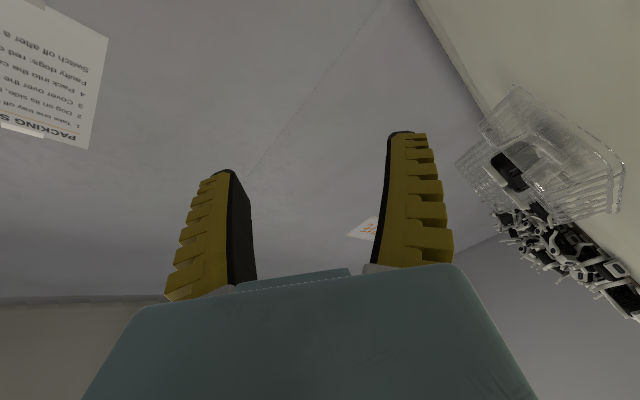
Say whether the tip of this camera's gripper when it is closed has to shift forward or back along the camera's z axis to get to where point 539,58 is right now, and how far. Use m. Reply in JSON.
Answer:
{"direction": "forward", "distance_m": 0.108}

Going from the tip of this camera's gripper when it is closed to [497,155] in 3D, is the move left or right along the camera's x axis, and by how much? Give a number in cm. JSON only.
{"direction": "right", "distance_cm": 31.6}

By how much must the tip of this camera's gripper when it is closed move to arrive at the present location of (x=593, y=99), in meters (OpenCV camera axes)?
(0.268, -0.081, 0.083)

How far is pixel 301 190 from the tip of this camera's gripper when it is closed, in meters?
0.764

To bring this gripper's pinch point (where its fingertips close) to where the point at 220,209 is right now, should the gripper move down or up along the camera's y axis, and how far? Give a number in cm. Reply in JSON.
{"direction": "down", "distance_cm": 2.0}

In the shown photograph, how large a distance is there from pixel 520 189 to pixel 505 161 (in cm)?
10.8

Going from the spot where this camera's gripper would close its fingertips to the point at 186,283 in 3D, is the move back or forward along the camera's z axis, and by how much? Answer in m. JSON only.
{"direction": "back", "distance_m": 0.065}

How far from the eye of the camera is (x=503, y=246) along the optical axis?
6.548ft

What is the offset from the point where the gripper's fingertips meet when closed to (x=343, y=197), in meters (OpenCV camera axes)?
(0.107, 0.005, 0.868)

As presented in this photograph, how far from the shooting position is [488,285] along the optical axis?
2.007m

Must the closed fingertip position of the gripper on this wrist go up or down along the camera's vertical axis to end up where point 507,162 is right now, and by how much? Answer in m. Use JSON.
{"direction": "up", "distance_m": 0.048}

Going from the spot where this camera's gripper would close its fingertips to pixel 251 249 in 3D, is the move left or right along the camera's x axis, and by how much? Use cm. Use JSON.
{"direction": "left", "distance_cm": 2.9}

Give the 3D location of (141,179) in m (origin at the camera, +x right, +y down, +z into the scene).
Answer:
(-0.526, -0.060, 0.681)

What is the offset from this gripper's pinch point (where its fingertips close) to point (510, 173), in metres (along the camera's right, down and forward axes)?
(0.334, -0.030, 0.260)

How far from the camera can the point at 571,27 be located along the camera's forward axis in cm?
17.9

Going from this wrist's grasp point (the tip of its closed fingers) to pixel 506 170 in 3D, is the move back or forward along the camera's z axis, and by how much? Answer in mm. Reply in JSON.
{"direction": "forward", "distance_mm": 255}

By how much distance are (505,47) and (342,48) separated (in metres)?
0.331

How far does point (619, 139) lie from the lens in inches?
9.28

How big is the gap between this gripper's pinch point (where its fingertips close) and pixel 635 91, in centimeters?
25.2
